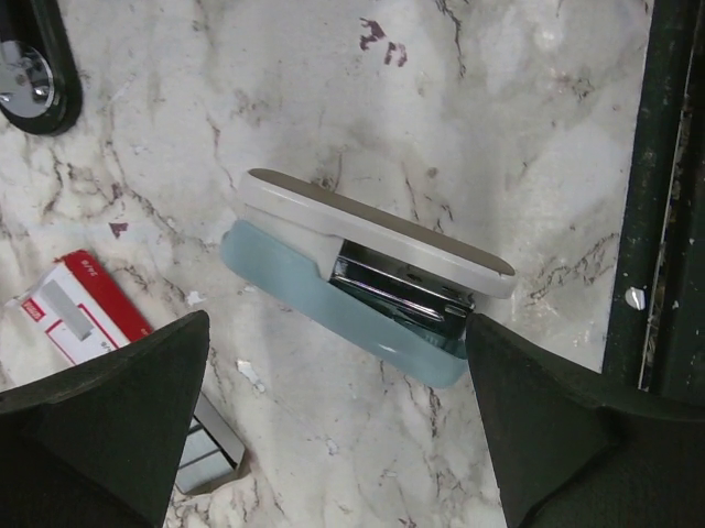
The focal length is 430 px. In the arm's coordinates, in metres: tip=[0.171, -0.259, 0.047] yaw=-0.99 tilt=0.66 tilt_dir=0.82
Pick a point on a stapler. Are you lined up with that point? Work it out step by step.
Stapler: pixel (386, 281)
Going straight down, the gripper lands at: (341, 315)
Error right in the image ≈ 0.015 m
Error up in the image ≈ 0.013 m
Image right, in the arm's axes = (cos(yaw), sin(yaw)) = (cos(-0.99), sin(-0.99)) = (0.549, -0.836)
Image up, in the arm's axes = (-sin(yaw), cos(yaw)) = (0.836, 0.549)
Move = error right · image right + error up · image up = 0.015 · (0.549, -0.836) + 0.013 · (0.836, 0.549) = (0.019, -0.005) m
New position = tip + move = (0.171, -0.259) + (0.019, -0.005) = (0.190, -0.264) m
Distance to move = √(0.019² + (-0.005)²) = 0.01965 m
Lined up (within 0.02 m)? 0.01965 < 0.02, so yes
